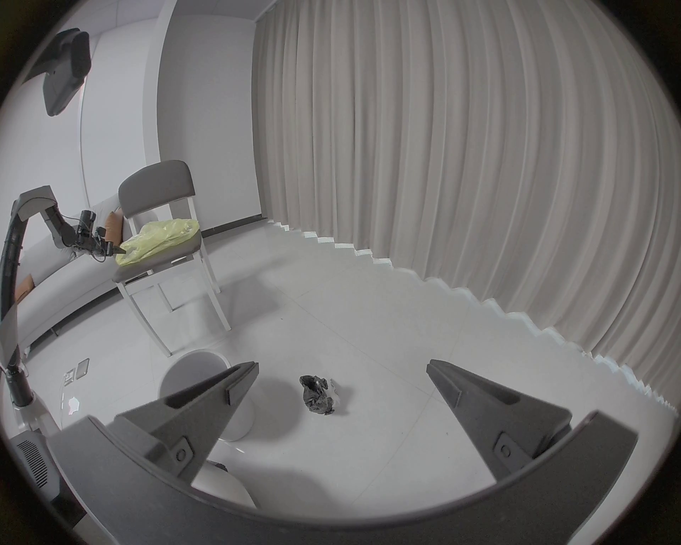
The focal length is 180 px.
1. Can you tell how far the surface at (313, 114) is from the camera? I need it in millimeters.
1174 mm.
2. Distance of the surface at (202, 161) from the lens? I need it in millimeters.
1591 mm.
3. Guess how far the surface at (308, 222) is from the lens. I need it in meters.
1.793 m.
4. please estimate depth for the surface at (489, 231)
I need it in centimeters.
76.4 cm.
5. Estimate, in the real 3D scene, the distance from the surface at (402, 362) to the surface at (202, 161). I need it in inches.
103.0 in.
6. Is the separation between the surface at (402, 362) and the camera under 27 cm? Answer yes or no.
No.
